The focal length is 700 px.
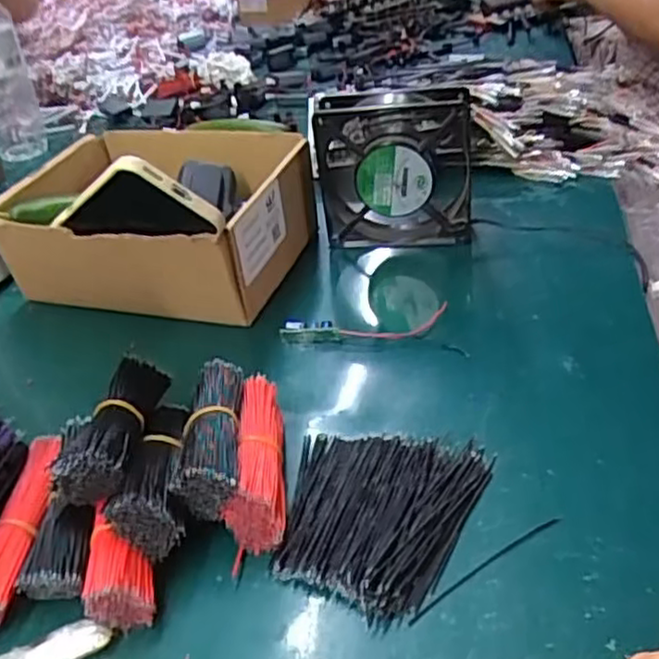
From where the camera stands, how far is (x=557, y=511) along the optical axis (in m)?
0.35

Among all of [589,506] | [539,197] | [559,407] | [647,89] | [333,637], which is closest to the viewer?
[333,637]

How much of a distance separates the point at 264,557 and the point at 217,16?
1.31 m

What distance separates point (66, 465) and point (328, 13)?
1025 millimetres

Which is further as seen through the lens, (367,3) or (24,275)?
(367,3)

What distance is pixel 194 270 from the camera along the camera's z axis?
19.47 inches

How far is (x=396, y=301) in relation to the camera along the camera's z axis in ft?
2.02

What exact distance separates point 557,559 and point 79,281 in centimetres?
39.1

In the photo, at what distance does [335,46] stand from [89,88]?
409 millimetres

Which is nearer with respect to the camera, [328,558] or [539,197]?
[328,558]

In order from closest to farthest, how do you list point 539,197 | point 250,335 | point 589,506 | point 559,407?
point 589,506 < point 559,407 < point 250,335 < point 539,197

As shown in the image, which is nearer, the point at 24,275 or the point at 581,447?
the point at 581,447

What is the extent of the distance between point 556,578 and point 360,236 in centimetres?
34.1

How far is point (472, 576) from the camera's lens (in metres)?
0.33

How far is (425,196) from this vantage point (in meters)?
0.56

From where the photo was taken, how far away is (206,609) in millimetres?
333

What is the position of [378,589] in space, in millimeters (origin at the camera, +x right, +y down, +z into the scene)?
(22, 119, 320)

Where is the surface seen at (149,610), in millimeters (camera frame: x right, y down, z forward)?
(-83, 130, 324)

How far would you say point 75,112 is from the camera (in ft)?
3.32

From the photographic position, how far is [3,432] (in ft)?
1.25

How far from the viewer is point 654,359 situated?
43.1 centimetres

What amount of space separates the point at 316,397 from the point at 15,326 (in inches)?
11.45

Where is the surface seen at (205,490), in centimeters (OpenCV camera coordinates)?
(-6.1, 7.9, 34.6)
